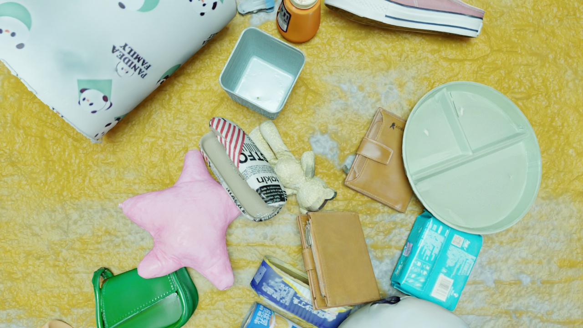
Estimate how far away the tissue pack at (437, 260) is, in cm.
62.2
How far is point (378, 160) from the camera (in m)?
0.617
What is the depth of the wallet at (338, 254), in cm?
58.4
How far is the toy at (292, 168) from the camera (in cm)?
61.3
